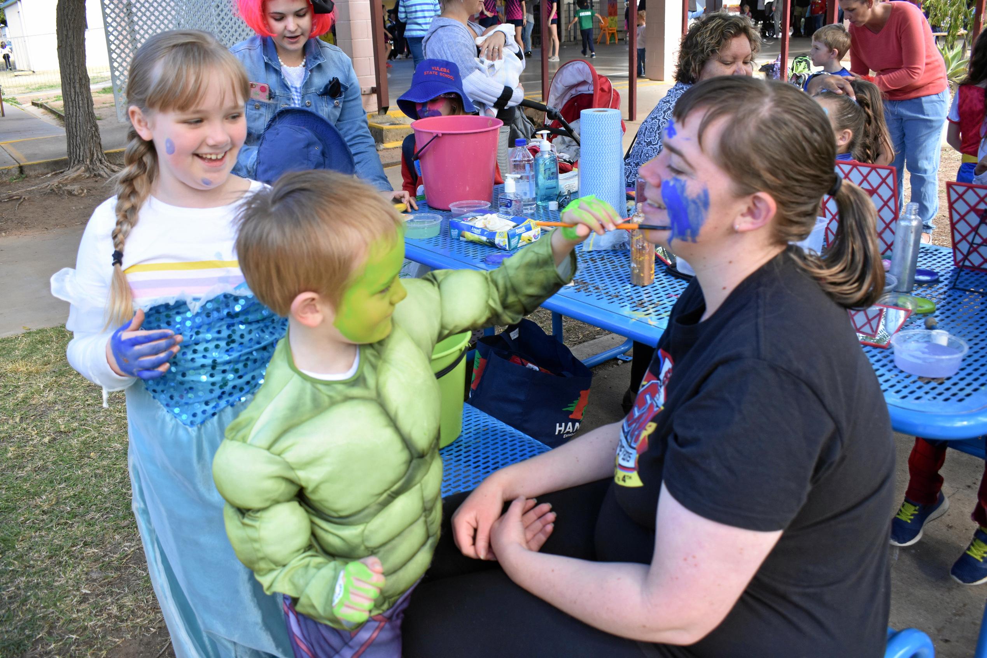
What depth would a depth sensor at the camera report for the green plastic bucket @ <450, 385>? Use meters. 1.94 metres.
Give me a length estimate for the paper towel roll @ <602, 166>. Use meters. 0.28 metres.
What is the real-world size of the paintbrush at its longest? Use meters. 0.20 metres.
I want the one farther from the camera, the paper towel roll @ <602, 166> or the paintbrush. The paper towel roll.
